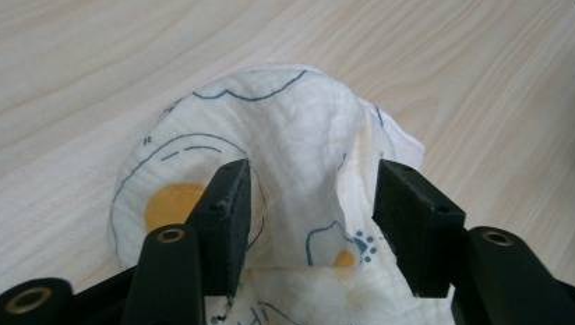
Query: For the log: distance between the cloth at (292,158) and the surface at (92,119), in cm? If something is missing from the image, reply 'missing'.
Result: 10.2 cm
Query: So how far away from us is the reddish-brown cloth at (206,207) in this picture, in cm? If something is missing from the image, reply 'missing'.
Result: missing
